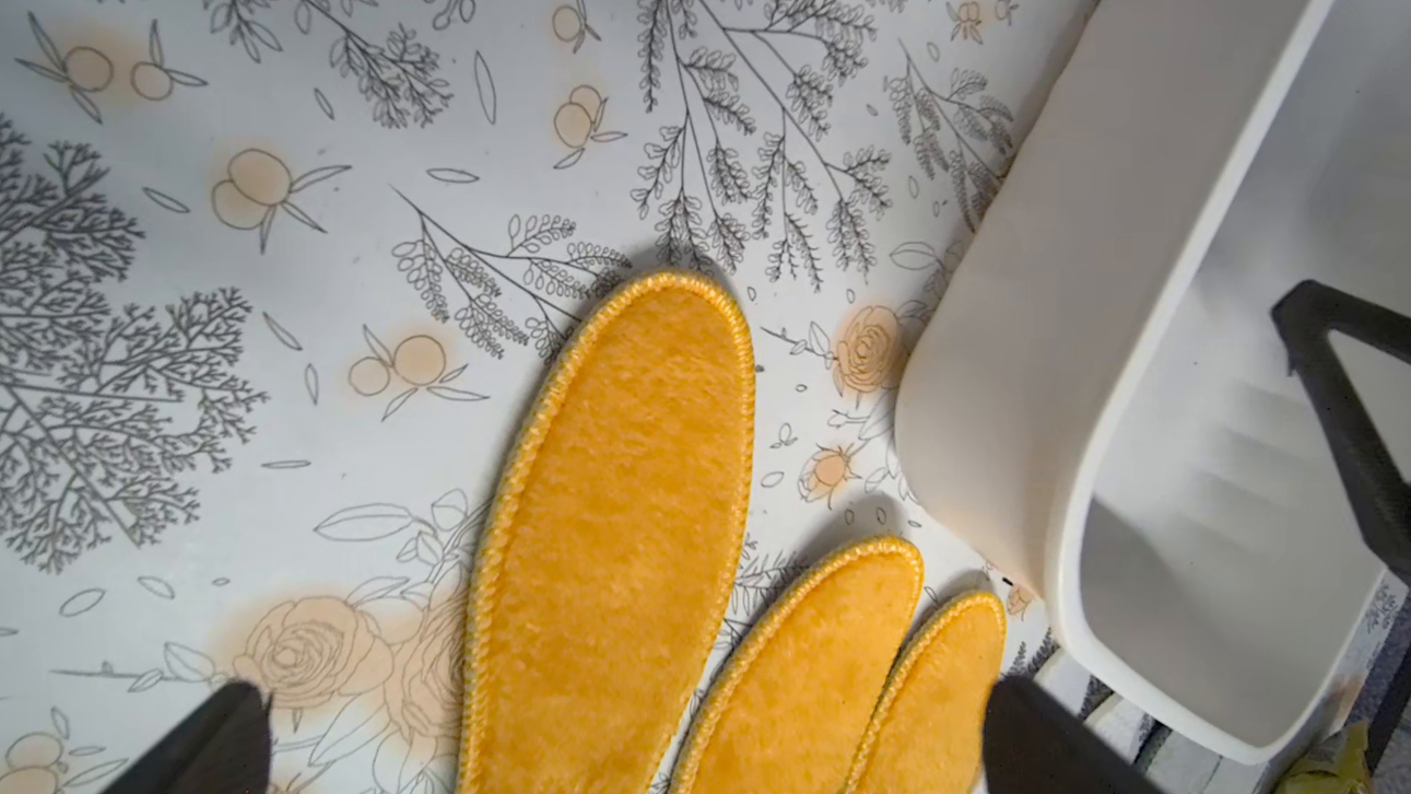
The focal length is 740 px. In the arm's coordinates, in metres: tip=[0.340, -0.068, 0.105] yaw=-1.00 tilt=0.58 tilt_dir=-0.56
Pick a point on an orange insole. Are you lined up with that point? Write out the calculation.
Orange insole: at (616, 524)
Spot straight below the gripper: (422, 449)
Gap right in the image: about 0.047 m
Gap up in the image: about -0.027 m
Image right, in the arm's axes = (cos(yaw), sin(yaw)) = (cos(-1.00), sin(-1.00)) = (0.540, -0.841)
Image up, in the arm's axes = (-sin(yaw), cos(yaw)) = (0.841, 0.540)
Move = gap right * image right + gap up * image up = 0.047 * (0.540, -0.841) + (-0.027) * (0.841, 0.540) = (0.003, -0.054) m
Target = tip + move = (0.340, -0.068) + (0.003, -0.054) = (0.343, -0.122) m
Distance to move = sqrt(0.003^2 + (-0.054)^2) = 0.054 m
Lined up (within 0.02 m)? 0.054 >= 0.02, so no
